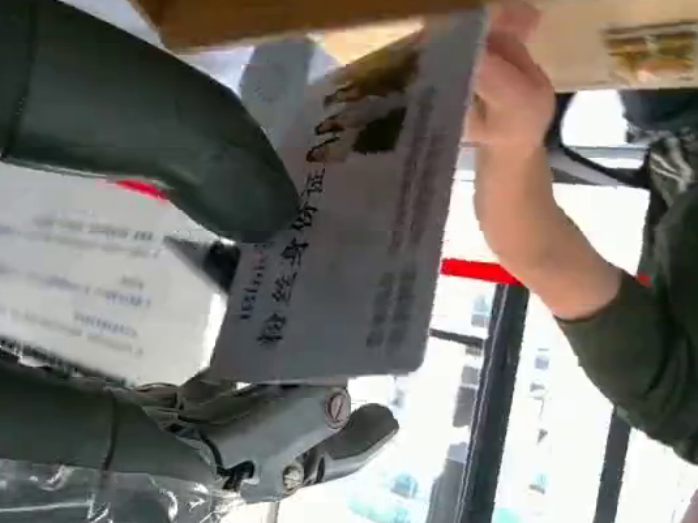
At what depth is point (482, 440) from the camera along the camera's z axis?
336.4 centimetres

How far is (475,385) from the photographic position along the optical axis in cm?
345.5

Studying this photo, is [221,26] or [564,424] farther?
[564,424]

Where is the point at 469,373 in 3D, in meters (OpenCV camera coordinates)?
(0.716, 0.681, 3.482)

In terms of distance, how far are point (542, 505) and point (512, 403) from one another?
565 millimetres

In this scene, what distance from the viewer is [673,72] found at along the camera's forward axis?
462 millimetres

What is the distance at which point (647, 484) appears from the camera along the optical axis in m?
3.03

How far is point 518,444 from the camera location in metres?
3.31

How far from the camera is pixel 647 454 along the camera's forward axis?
120.30 inches

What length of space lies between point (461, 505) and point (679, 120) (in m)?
3.03

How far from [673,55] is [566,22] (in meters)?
0.09

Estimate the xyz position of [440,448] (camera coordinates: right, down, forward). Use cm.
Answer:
(54.2, 112.6, 343.7)

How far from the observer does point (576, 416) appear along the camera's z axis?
322.9cm

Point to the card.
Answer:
(359, 221)

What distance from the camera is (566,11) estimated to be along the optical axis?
1.309 ft

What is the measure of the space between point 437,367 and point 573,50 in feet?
10.60
